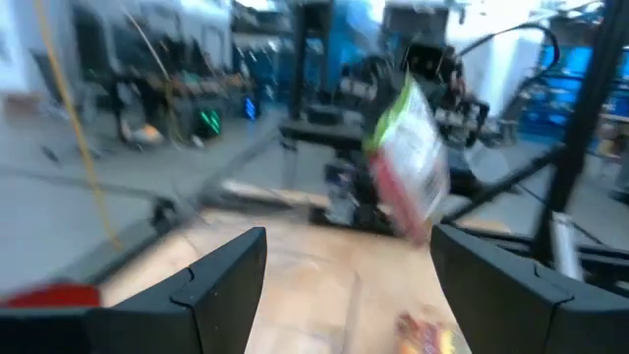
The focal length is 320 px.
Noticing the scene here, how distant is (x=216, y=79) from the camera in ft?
16.656

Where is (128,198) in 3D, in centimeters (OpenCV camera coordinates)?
(-159.3, 15.2, 266.9)

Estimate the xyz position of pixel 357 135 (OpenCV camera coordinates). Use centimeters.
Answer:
(13.3, -14.8, 105.6)

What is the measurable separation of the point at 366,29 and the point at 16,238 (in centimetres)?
236.7

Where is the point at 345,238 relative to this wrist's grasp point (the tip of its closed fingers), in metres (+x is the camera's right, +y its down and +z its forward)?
(0.048, 0.101, 0.548)

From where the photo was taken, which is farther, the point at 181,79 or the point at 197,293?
the point at 181,79

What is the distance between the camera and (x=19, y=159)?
10.533 feet

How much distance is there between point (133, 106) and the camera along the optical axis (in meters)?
4.153

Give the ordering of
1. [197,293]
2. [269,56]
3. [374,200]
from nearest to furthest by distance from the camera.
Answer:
1. [197,293]
2. [374,200]
3. [269,56]

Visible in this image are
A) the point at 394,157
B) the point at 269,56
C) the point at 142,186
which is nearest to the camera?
the point at 394,157

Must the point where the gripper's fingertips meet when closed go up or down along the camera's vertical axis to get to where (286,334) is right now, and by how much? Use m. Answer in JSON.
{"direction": "down", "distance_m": 0.176}

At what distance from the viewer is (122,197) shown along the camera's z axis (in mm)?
2658

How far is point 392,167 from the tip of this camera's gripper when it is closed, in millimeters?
165

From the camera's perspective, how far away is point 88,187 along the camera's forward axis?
2.779 m

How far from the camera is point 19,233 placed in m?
1.997

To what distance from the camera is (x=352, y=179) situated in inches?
27.86

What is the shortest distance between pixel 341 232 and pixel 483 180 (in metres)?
0.458

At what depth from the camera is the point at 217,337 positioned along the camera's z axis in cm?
6.9

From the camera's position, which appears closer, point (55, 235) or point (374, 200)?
point (374, 200)

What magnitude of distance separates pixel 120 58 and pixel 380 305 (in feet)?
15.092

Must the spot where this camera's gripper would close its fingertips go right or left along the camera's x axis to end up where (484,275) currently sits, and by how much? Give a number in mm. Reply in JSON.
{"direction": "right", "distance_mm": 30}

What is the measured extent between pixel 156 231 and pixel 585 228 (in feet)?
12.072

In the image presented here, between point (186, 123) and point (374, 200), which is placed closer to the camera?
point (374, 200)

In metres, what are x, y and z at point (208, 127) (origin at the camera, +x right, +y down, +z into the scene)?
(-1.607, -0.783, 4.720)

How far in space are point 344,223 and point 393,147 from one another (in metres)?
0.453

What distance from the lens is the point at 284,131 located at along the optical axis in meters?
1.133

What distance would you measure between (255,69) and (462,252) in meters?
5.602
